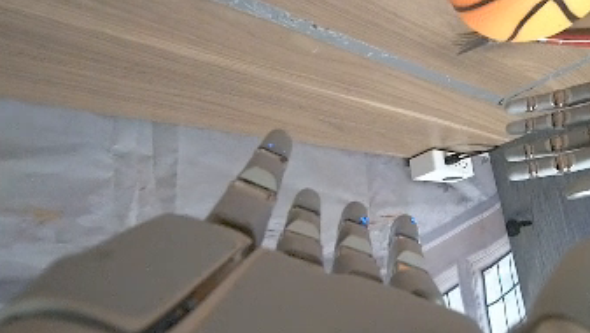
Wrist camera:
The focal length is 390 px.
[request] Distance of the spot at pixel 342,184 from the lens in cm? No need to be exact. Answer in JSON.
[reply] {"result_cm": 71}
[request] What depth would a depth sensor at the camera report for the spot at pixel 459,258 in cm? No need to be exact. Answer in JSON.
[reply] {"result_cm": 81}
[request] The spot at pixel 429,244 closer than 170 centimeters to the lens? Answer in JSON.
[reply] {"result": true}
